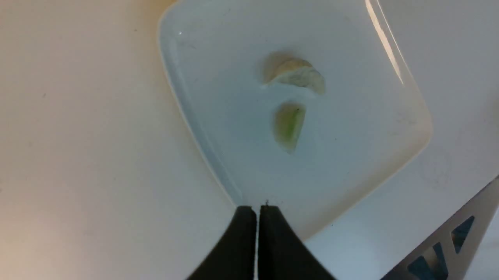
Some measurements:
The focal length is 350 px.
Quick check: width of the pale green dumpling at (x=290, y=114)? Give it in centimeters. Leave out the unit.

2.6

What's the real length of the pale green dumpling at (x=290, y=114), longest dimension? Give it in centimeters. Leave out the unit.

4.4

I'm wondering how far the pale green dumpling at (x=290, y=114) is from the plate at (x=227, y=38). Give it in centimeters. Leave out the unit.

8.9

